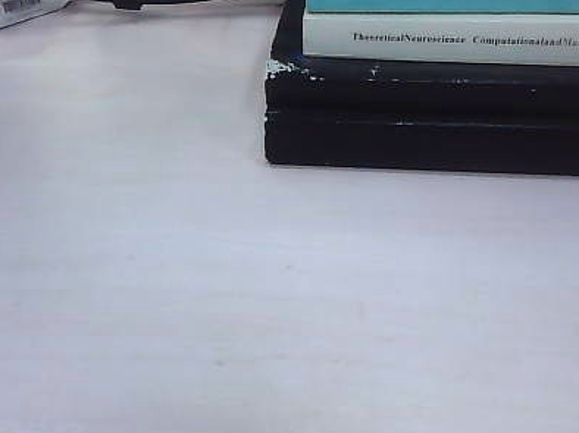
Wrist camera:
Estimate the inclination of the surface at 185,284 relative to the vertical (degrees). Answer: 90
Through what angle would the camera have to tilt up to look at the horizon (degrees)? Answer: 37
